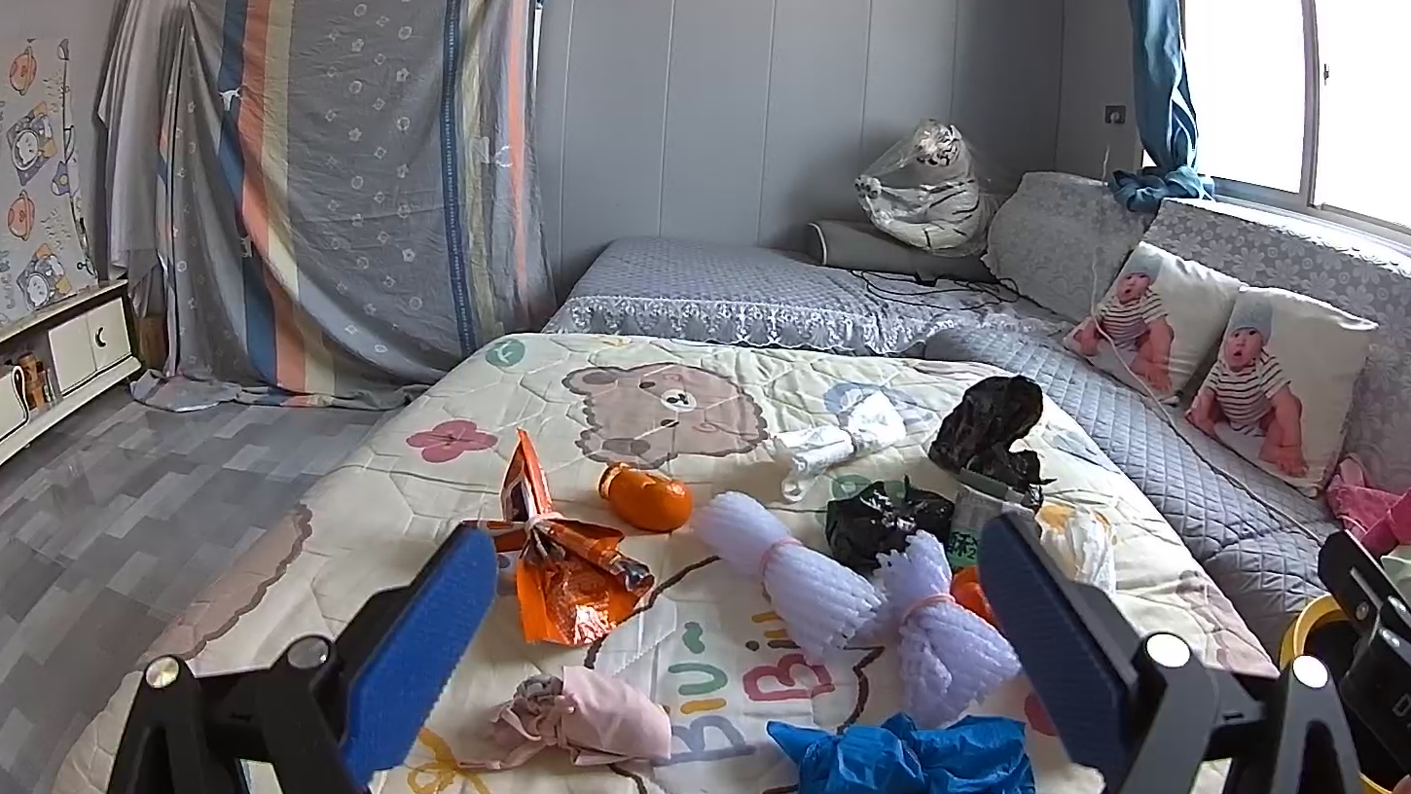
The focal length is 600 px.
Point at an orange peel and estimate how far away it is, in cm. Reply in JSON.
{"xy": [649, 500], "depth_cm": 40.6}
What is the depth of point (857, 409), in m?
0.524
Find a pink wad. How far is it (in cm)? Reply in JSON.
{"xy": [581, 709], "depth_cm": 21.5}
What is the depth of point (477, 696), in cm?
24.5
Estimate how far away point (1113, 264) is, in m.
1.534
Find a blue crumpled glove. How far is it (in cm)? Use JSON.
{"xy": [907, 763], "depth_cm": 19.8}
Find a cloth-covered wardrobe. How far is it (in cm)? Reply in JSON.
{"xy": [357, 145], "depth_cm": 159.5}
